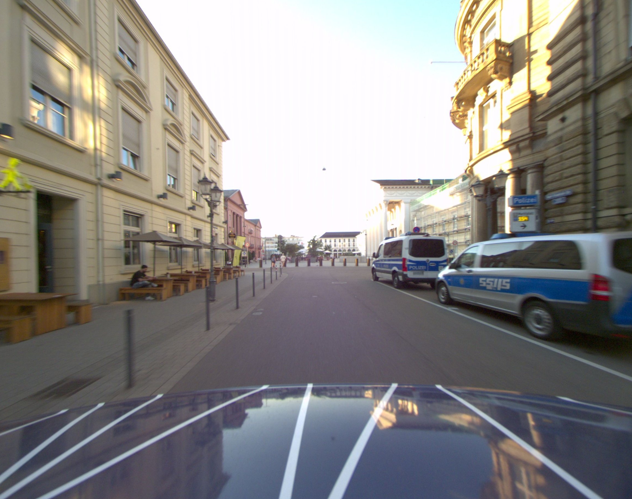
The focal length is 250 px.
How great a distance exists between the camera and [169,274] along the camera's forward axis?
12058 millimetres

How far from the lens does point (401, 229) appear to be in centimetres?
6646

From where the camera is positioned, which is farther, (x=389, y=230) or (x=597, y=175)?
(x=389, y=230)

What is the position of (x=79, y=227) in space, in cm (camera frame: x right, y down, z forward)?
(-725, -65, 752)

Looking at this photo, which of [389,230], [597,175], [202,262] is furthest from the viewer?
[389,230]

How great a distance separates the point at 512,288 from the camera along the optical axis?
5037mm

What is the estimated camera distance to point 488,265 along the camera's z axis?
578cm

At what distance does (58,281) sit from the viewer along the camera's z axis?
289 inches

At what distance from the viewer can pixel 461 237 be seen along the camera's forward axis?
4100cm

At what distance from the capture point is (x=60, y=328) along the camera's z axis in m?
5.29

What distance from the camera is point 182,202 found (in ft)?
44.7

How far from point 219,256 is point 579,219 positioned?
65.5 feet

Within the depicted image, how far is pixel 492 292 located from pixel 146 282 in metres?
10.6

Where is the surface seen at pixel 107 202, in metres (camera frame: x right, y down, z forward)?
(-7.17, -1.60, 8.51)

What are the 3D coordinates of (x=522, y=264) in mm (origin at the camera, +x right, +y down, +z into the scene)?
(3979, 305, 4894)

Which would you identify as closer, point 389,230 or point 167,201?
point 167,201

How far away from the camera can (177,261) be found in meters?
13.2

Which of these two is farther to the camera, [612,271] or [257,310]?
[257,310]

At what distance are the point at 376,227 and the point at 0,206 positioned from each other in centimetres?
7050

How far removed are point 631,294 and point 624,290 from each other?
0.12m

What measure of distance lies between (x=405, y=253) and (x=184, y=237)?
37.6ft

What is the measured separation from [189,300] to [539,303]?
406 inches

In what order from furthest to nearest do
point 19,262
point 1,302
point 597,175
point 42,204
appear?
point 597,175 → point 42,204 → point 19,262 → point 1,302
